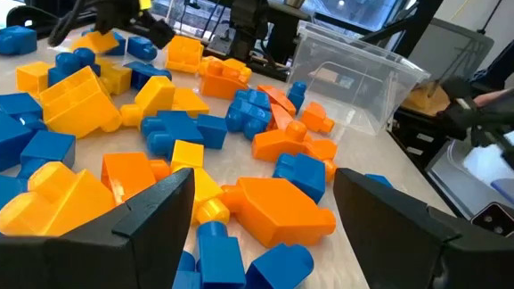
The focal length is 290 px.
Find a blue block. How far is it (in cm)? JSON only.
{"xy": [301, 169], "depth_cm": 34.5}
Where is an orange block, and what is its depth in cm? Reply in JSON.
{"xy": [281, 217], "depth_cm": 26.5}
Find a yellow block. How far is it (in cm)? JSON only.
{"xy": [67, 199], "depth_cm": 19.3}
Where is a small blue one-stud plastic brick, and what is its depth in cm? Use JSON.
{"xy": [16, 37], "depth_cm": 42.6}
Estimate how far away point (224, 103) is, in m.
0.529
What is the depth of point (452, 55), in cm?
148.1
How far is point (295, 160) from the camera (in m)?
0.362
